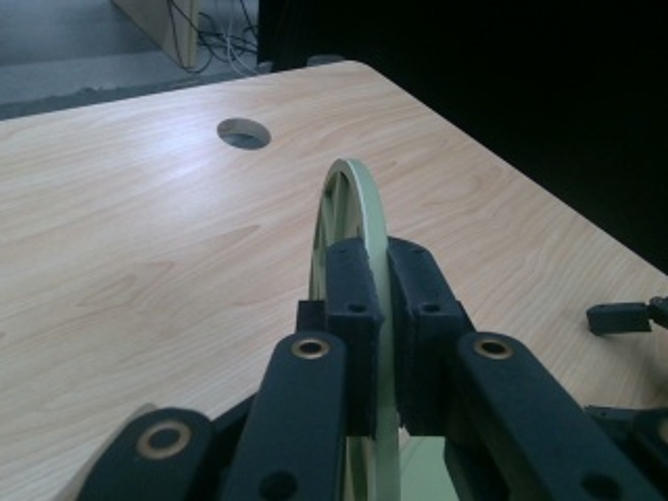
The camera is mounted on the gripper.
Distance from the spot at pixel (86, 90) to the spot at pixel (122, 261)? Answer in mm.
1362 mm.
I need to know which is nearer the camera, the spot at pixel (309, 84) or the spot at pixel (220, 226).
The spot at pixel (220, 226).
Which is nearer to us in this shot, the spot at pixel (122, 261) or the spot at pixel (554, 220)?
The spot at pixel (122, 261).
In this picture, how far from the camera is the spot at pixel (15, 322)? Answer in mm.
241 mm.
